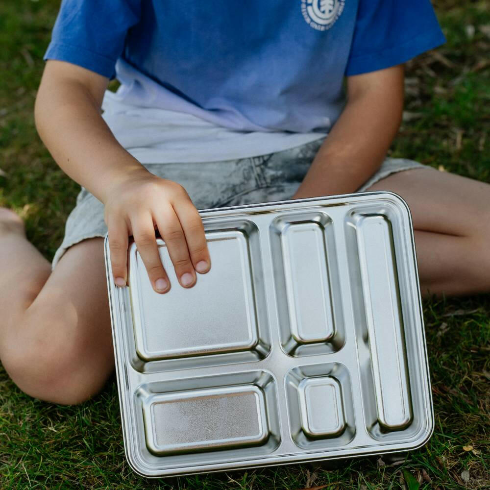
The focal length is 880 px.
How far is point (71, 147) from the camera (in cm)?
69.9
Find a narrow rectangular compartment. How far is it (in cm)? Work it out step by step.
Position in the image: (380, 323)
Edge pixels: (366, 211), (392, 430)
Apparent span = sqrt((392 - 366)^2 + (430 - 211)^2) = 221 px
Physical span ≈ 16.1 cm
Depth = focal length * physical span / apparent span = 880 * 16.1 / 221 = 64.1 cm
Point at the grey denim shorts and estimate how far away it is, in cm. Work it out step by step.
Position in the image: (222, 186)
Edge pixels: (69, 218), (425, 165)
Apparent span = sqrt((425 - 69)^2 + (218 - 165)^2) = 360 px
Physical span ≈ 32.6 cm
Depth = focal length * physical span / apparent span = 880 * 32.6 / 360 = 79.7 cm
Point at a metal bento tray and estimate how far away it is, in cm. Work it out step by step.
Position in the image: (278, 341)
Edge pixels: (121, 407), (418, 280)
Apparent span = sqrt((418 - 121)^2 + (407 - 280)^2) = 323 px
Physical span ≈ 23.5 cm
Depth = focal length * physical span / apparent span = 880 * 23.5 / 323 = 64.0 cm
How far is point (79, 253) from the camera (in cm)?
76.6
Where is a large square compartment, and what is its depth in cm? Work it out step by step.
Position in the image: (207, 297)
Edge pixels: (135, 366), (258, 257)
Apparent span = sqrt((258 - 135)^2 + (366 - 257)^2) = 164 px
Physical span ≈ 12.0 cm
Depth = focal length * physical span / apparent span = 880 * 12.0 / 164 = 64.4 cm
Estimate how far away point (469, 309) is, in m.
0.803
